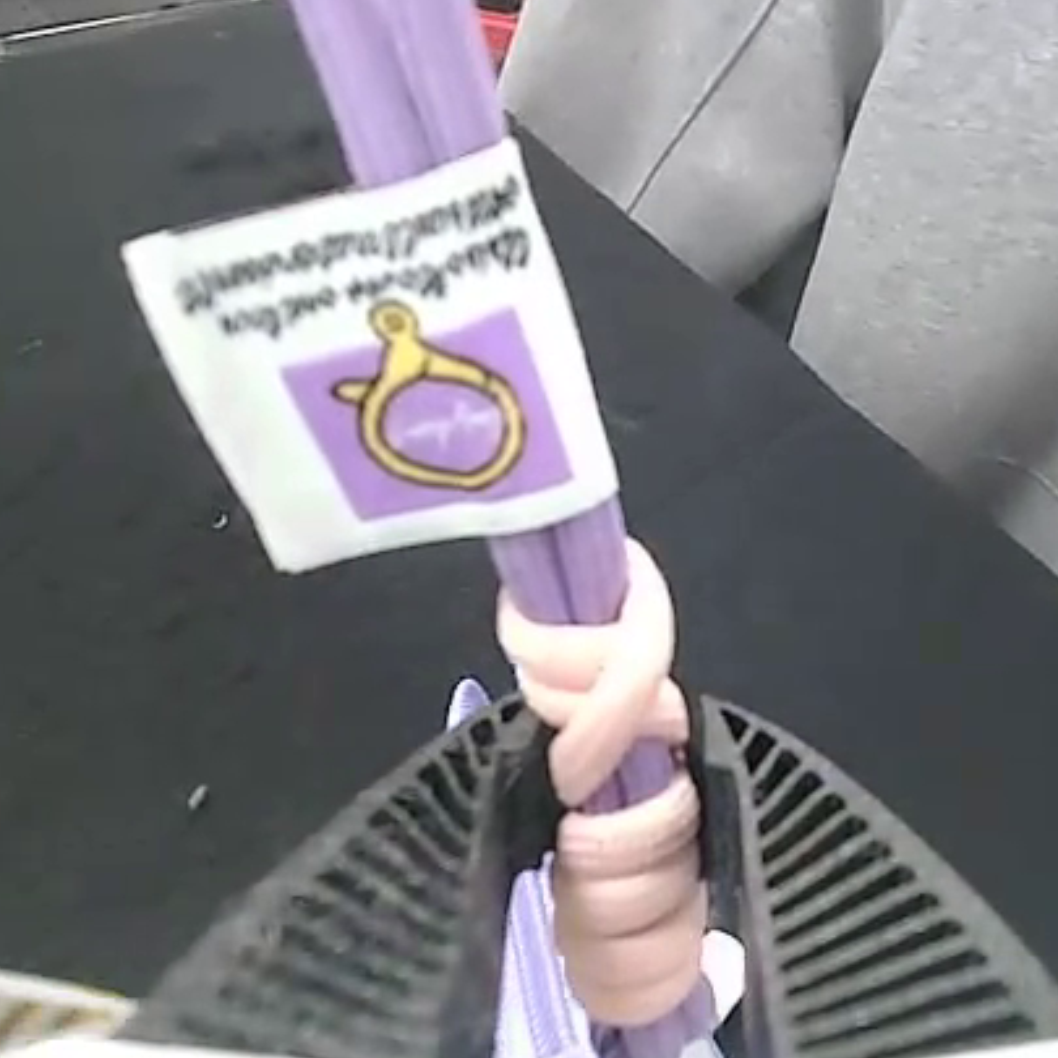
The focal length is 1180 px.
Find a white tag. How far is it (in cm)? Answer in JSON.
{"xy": [372, 348], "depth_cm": 9.3}
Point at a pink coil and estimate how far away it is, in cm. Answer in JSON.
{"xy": [596, 680], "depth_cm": 11.7}
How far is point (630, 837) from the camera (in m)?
0.124
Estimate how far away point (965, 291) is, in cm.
53.3
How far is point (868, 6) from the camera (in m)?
0.510
